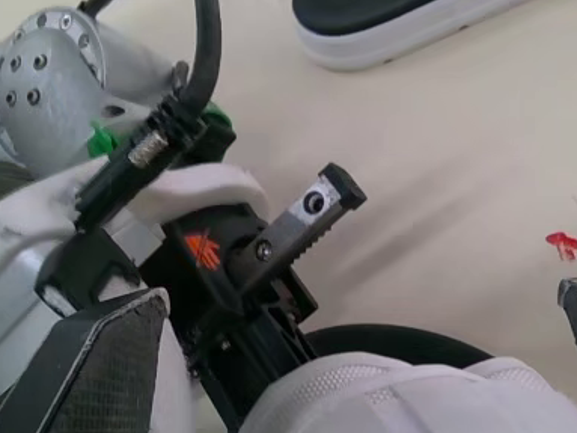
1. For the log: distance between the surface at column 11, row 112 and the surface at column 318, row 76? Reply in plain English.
Somewhere around 0.170 m.
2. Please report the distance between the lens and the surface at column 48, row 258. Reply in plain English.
Estimated at 0.124 m.
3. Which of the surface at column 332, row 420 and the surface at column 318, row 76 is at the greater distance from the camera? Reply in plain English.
The surface at column 318, row 76, I'd say.
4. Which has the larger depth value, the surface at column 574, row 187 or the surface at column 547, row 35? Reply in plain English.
The surface at column 547, row 35 is further away.
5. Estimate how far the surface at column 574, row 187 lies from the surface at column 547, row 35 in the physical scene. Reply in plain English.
Straight line: 0.102 m.
